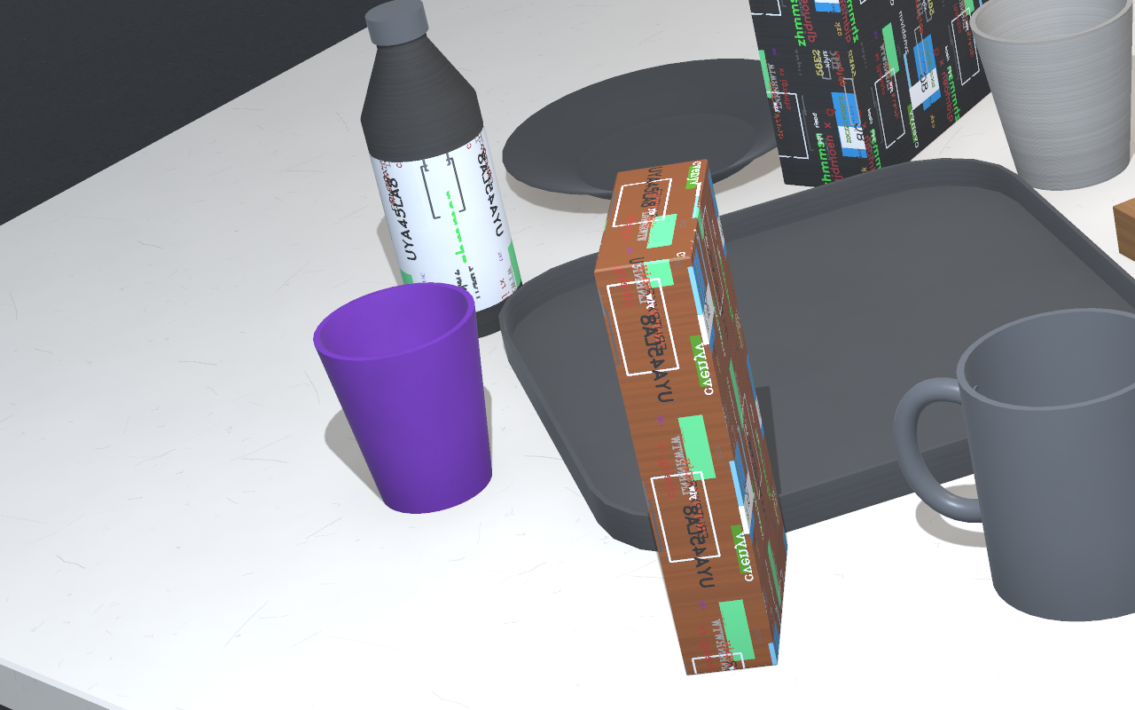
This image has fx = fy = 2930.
- Do you think the mug located at (1044, 459) or the cup located at (1060, 86) is closer to the camera?
- It looks like the mug is nearer.
- Let me know whether the box located at (693, 415) is farther from the camera than 8 feet. Reply YES or NO.
- NO.
- Give an estimate of the distance between the mug located at (1044, 459) and the point at (726, 350). [feet]
- approx 0.4 feet
- How far away does the point at (450, 19) sit from the point where this was shot? [feet]
- It's 6.5 feet away.
- What's the camera's distance to the point at (745, 57)? [feet]
- 5.9 feet, roughly.
- Distance from camera to the point at (12, 151) minus distance to the point at (738, 45): what is it? [feet]
- 6.4 feet.
